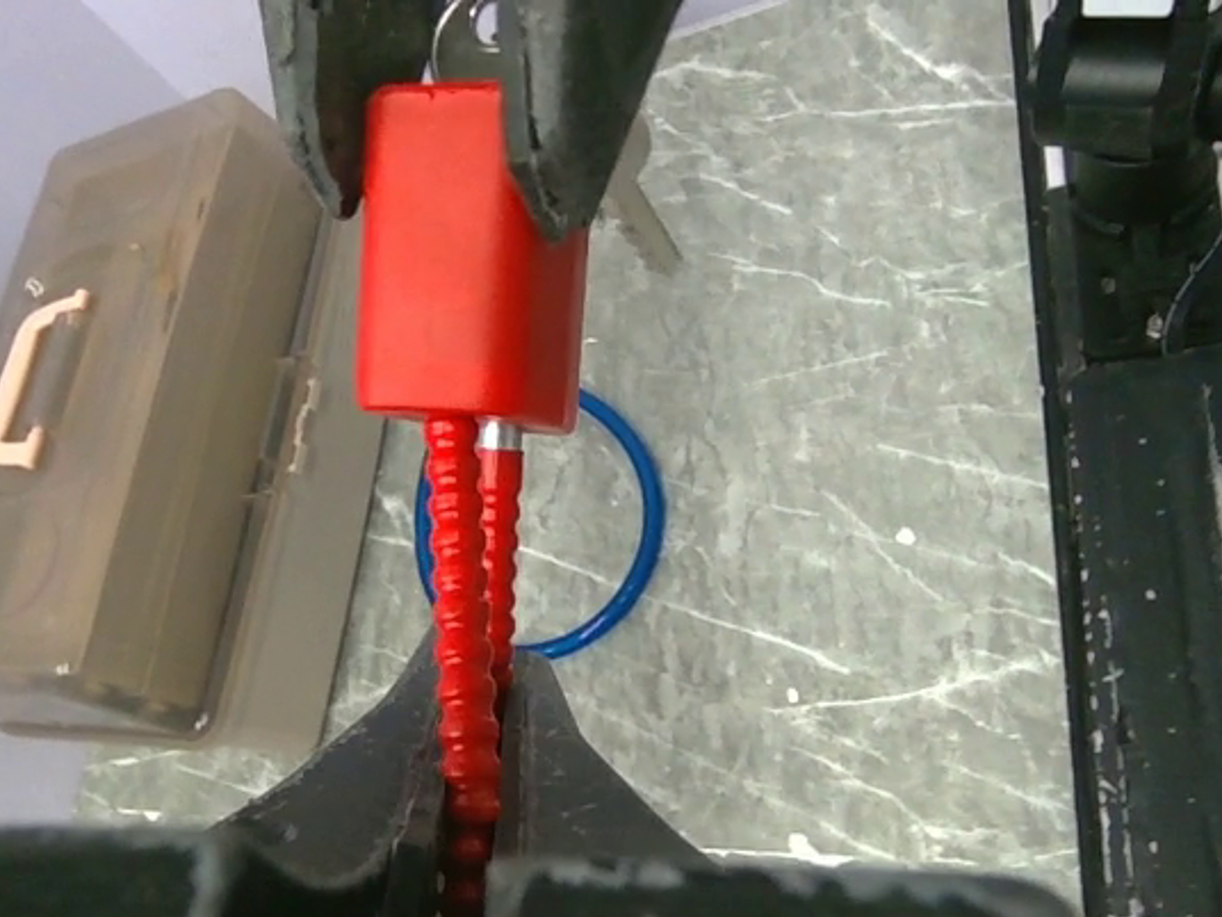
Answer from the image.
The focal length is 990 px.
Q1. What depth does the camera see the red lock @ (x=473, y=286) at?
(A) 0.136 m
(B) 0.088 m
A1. (B) 0.088 m

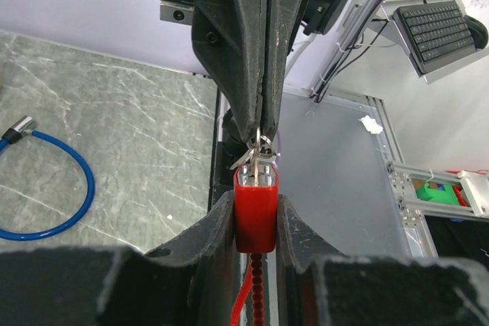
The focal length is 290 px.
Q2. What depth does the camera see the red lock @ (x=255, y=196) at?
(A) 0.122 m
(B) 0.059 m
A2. (A) 0.122 m

